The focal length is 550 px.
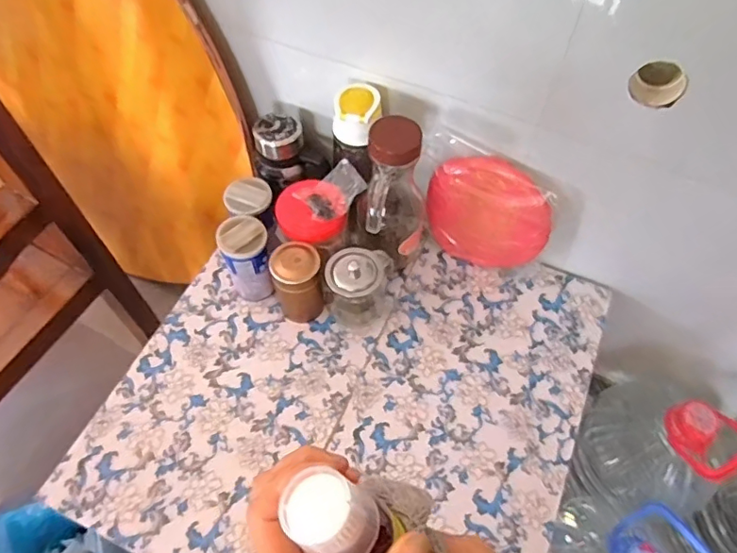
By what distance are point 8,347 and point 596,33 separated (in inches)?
39.33

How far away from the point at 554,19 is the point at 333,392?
0.51 metres

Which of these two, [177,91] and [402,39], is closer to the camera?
[402,39]

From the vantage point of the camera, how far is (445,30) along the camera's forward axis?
2.088ft

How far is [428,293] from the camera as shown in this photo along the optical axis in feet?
2.67

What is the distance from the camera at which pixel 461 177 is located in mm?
731

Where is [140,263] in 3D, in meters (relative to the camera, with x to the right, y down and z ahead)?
(-0.564, -0.031, 1.353)

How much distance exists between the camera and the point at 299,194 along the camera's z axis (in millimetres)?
720

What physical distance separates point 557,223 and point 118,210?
937mm

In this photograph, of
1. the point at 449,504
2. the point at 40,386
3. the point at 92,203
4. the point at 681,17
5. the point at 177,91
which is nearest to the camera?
the point at 681,17

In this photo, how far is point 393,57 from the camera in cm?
68.8

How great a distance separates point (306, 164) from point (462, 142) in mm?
234

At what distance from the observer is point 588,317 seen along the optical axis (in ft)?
2.60

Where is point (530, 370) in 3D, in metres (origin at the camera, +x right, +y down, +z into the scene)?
(0.226, 0.131, 0.753)

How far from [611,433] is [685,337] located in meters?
0.19

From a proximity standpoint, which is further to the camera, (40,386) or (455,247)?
(40,386)

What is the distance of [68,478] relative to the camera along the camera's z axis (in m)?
0.68

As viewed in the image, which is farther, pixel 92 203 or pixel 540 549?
pixel 92 203

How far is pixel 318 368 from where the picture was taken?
75.2 centimetres

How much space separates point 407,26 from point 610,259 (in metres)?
0.43

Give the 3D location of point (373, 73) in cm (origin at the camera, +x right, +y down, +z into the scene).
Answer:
(0.6, -26.5, 71.3)

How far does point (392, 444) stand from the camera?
0.70 m

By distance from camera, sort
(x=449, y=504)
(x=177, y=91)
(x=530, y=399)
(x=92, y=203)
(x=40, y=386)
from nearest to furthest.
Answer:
(x=449, y=504), (x=530, y=399), (x=177, y=91), (x=92, y=203), (x=40, y=386)
